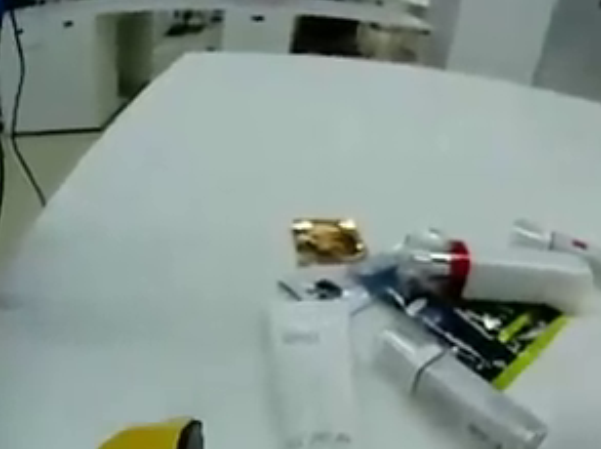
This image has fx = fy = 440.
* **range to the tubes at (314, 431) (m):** 0.20
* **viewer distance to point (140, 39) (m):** 2.71
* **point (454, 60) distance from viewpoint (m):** 2.56
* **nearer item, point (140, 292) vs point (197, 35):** point (140, 292)
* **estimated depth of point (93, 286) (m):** 0.33
